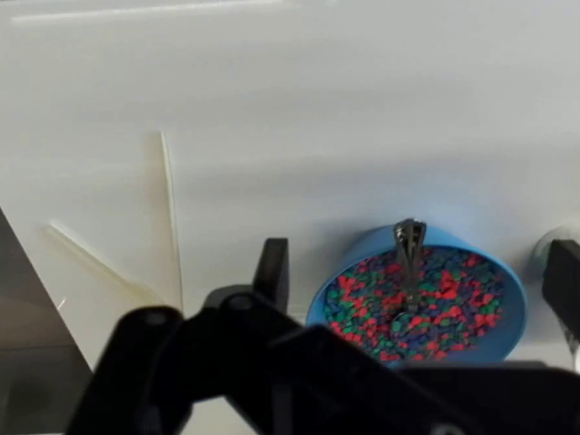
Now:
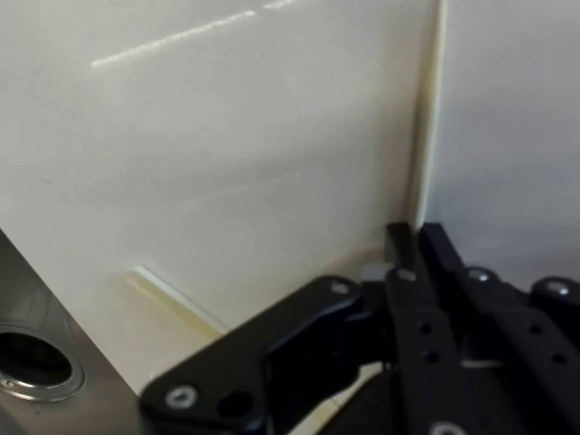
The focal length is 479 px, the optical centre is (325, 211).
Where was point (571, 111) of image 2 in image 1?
[242, 186]
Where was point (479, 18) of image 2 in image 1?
[204, 150]
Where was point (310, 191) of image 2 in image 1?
[139, 199]
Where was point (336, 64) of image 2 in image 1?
[151, 154]
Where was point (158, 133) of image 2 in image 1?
[74, 165]
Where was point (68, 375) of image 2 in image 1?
out of view
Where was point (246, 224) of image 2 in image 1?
[109, 208]
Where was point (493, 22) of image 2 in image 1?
[209, 152]
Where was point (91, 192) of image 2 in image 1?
[38, 183]
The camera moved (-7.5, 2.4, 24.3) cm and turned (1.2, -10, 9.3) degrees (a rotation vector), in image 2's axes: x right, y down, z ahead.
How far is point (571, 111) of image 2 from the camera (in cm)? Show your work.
Match in image 1: (242, 186)
Lens distortion: small
Corrected for the turn = (242, 186) rotated by (-1.2, 10, -9.3) degrees = (324, 203)
Shift in x = 324 - 571 = -247 px
Pixels from centre = 324 - 325 = -1 px
Depth = (focal length * move right - pixels from centre * move ahead) / shift = (479 * (-7.5) - (-1) * 24.3) / (-247) = (-3592.5 - (-24.3)) / (-247) = -3568.2 / (-247) = 14.4 cm
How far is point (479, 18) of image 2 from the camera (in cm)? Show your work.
Match in image 1: (204, 150)
Lens distortion: small
Corrected for the turn = (204, 150) rotated by (-1.2, 10, -9.3) degrees = (283, 175)
Shift in x = 283 - 479 = -196 px
Pixels from centre = 283 - 325 = -42 px
Depth = (focal length * move right - pixels from centre * move ahead) / shift = (479 * (-7.5) - (-42) * 24.3) / (-196) = (-3592.5 - (-1020.6)) / (-196) = -2571.9 / (-196) = 13.1 cm
